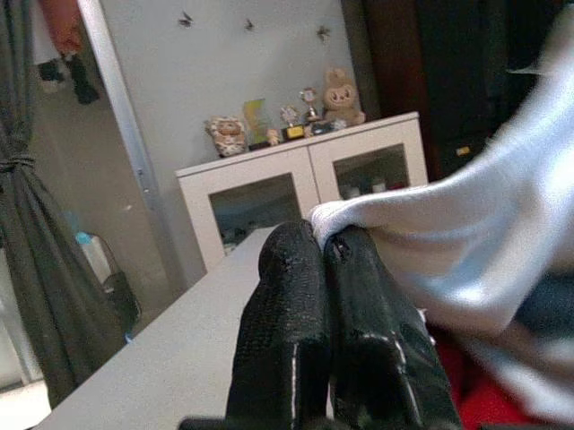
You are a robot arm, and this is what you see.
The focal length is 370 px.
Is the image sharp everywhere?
No, the pale cloth on the right is blurred by motion, while the background is clearer.

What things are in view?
A black gripper holding pale cloth, a grey-white table, a white cabinet with trophies and plush toys on top, a dark curtain, and butterfly-like wall decorations.

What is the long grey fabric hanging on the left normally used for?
Covering a window or doorway

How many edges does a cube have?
Twelve

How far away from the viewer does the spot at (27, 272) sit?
108.2 cm.

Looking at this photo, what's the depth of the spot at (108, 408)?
33.1 cm.

